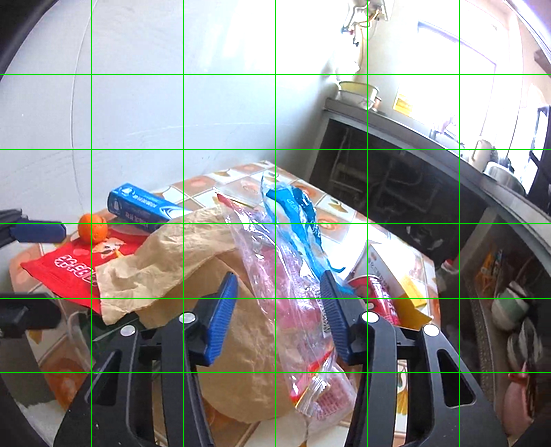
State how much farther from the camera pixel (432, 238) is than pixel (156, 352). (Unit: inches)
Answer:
Roughly 36.9in farther from the camera.
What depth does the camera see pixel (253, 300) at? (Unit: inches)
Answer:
I'd estimate 5.3in.
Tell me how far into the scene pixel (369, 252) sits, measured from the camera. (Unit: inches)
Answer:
Looks like 10.9in.
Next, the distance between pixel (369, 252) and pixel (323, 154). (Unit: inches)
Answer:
Estimated: 41.3in.
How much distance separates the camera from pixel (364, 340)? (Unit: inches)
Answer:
It's about 2.6in away.
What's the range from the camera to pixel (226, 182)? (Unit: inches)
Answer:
18.4in, roughly.
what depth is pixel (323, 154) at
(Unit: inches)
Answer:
About 47.5in from the camera.
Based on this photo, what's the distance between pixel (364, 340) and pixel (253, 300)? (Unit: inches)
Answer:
Close to 3.3in.
